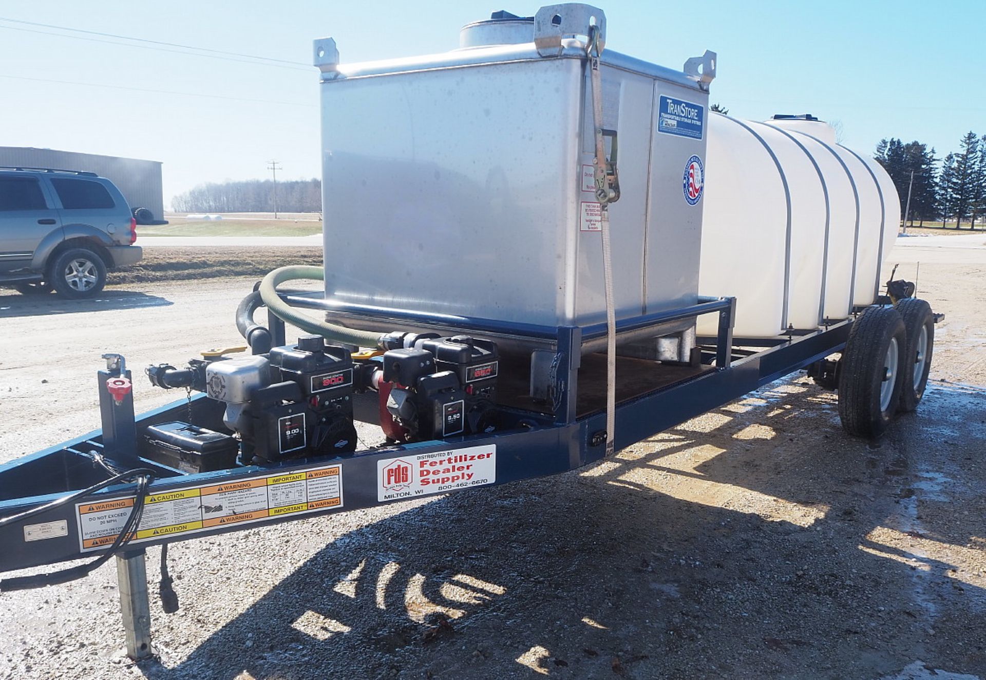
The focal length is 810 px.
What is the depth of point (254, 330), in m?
4.119
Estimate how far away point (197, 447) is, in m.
2.938
